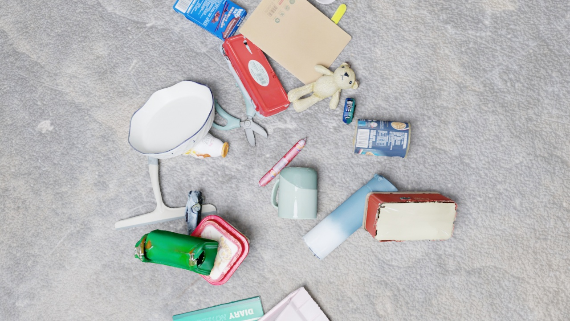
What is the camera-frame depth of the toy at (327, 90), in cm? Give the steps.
Edges: (296, 111), (348, 63)
Actual size parallel to the image plane ≈ 15.4 cm
Apparent size = √((348 − 296)² + (111 − 63)²) = 71 px
Focal length ≈ 410 px
Depth = focal length × actual size / apparent size = 410 × 15.4 / 71 = 88.9 cm
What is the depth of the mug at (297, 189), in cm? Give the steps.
Edges: (294, 167), (294, 219)
Actual size parallel to the image plane ≈ 11.2 cm
Apparent size = 219 − 167 = 52 px
Depth = focal length × actual size / apparent size = 410 × 11.2 / 52 = 88.3 cm
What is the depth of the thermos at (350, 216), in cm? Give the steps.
Edges: (310, 250), (389, 181)
Actual size parallel to the image plane ≈ 22.0 cm
Apparent size = √((389 − 310)² + (250 − 181)²) = 105 px
Depth = focal length × actual size / apparent size = 410 × 22.0 / 105 = 85.9 cm
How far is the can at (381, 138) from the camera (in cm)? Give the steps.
Edges: (354, 136), (410, 140)
Actual size parallel to the image plane ≈ 11.7 cm
Apparent size = √((410 − 354)² + (140 − 136)²) = 56 px
Depth = focal length × actual size / apparent size = 410 × 11.7 / 56 = 85.7 cm
